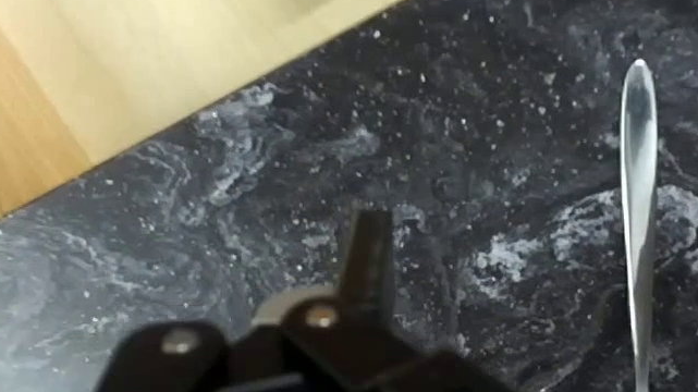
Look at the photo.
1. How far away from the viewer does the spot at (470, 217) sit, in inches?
roughly 11.4 inches
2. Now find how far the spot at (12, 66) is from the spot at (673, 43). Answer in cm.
roughly 38.6 centimeters
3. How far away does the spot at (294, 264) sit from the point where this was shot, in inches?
roughly 12.5 inches
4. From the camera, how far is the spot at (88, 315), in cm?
roughly 35.6 centimeters
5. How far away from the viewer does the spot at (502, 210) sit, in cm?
roughly 28.4 centimeters
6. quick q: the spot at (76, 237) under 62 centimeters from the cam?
yes
